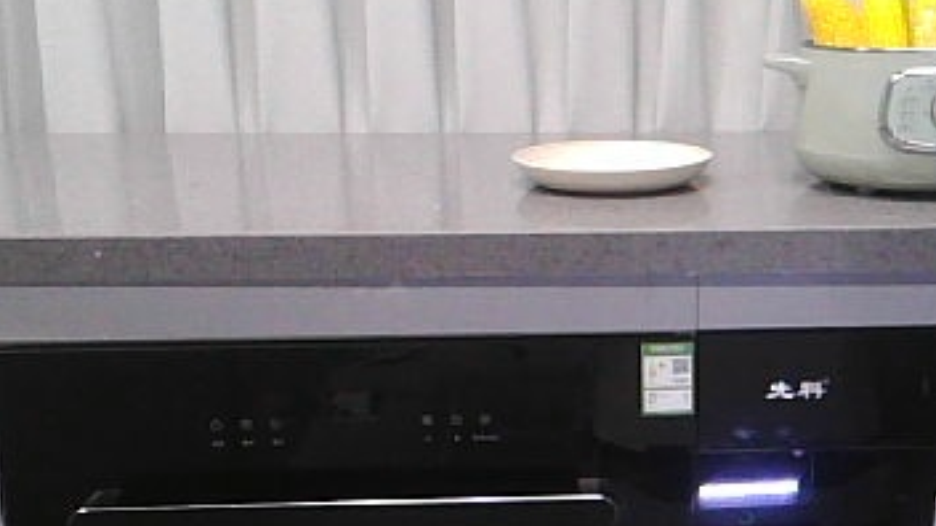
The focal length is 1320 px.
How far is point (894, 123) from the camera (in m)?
1.147
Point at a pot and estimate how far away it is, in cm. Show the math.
Pixel: (894, 115)
Edge pixels: (923, 50), (925, 191)
Size in the image = sqrt((925 - 923)^2 + (191 - 50)^2) = 141 px
Real size ≈ 12.2 cm
Depth = focal length * real size / size in the image = 1320 * 12.2 / 141 = 114.2 cm
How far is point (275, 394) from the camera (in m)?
1.096
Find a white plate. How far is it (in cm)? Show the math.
Pixel: (562, 166)
Edge pixels: (519, 166), (703, 166)
Size in the image = 703 - 519 = 184 px
Real size ≈ 17.0 cm
Depth = focal length * real size / size in the image = 1320 * 17.0 / 184 = 122.0 cm
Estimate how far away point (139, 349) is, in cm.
107.8
